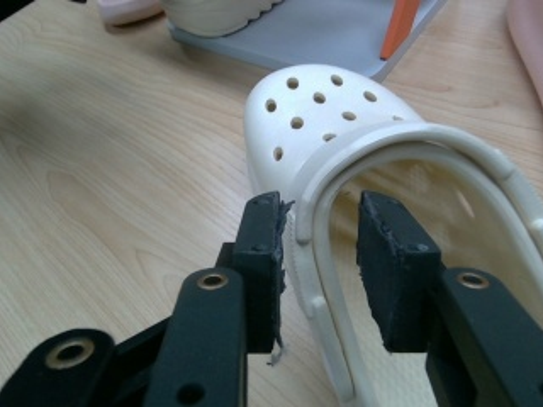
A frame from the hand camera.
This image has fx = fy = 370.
- I need to know: is the spot at pixel (352,277) nearer the camera than the spot at pixel (187,223) is?
- yes
- Looking at this photo, what's the depth of the spot at pixel (406,334)? Answer in a sentence.
- Its depth is about 7.7 cm.
- Please tell me the depth of the spot at pixel (526,33) as seen from the camera. Tell me briefly.
- Roughly 24.5 cm from the viewpoint.
- Please determine how far apart the spot at pixel (526,33) and the spot at pixel (187,223) are. Tell me briefly.
- Somewhere around 26.8 cm.
- Would the spot at pixel (173,299) be more than 10 cm from the camera in this shot?
- yes
- Work out how far the spot at pixel (357,167) is from the camera's viewpoint. Tell me briefly.
- About 10.9 cm from the camera.
- What's the z-distance of the spot at pixel (209,224) from the camera? Tell me briefly.
- About 24.5 cm from the camera.
